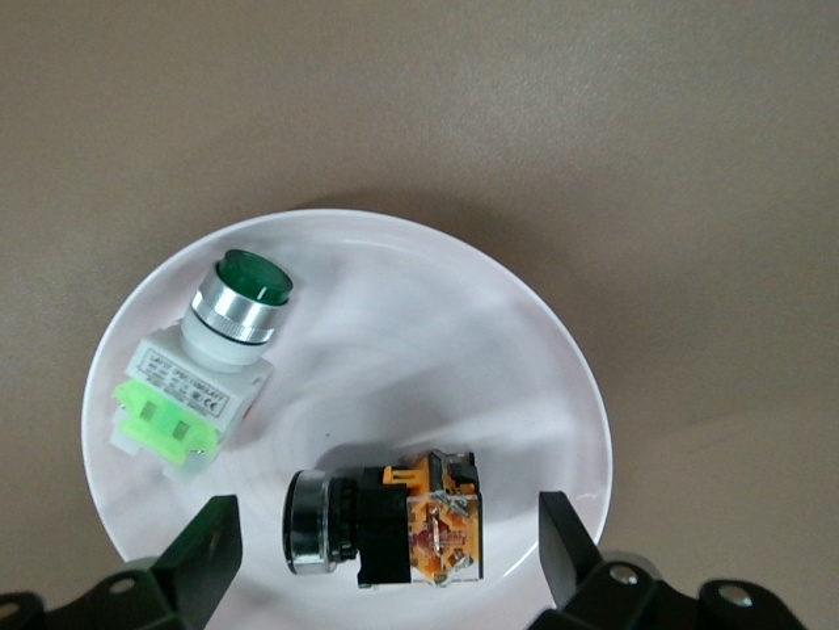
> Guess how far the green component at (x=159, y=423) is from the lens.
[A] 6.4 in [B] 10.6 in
[A]
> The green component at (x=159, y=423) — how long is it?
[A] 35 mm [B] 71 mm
[A]
